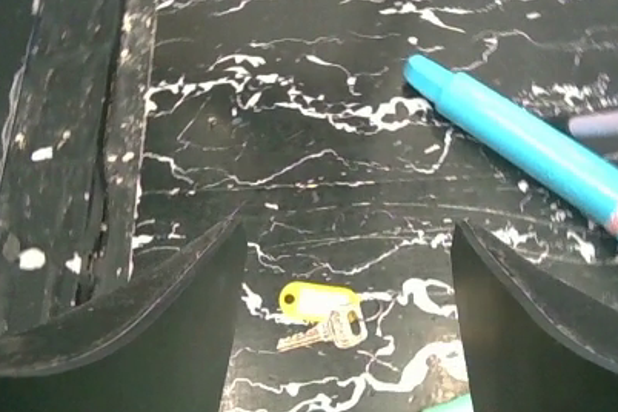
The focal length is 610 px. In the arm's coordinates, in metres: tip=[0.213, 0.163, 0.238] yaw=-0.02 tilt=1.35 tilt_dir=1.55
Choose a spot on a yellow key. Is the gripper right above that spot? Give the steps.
Yellow key: at (320, 312)
Where the gripper would land: (356, 373)
Error right in the picture ~ -0.021 m
Error up in the picture ~ 0.035 m
Picture right, in the arm's axes = (cos(yaw), sin(yaw)) = (cos(-0.02), sin(-0.02)) = (1.000, -0.020)
Picture up, in the arm's axes = (-sin(yaw), cos(yaw)) = (0.020, 1.000)
Move = error right * picture right + error up * picture up = -0.021 * (1.000, -0.020) + 0.035 * (0.020, 1.000) = (-0.020, 0.035) m
New position = tip + move = (0.213, 0.163) + (-0.020, 0.035) = (0.193, 0.198) m
Distance to move = sqrt((-0.020)**2 + 0.035**2) = 0.040 m
Lined up (within 0.02 m)? 0.040 >= 0.02, so no
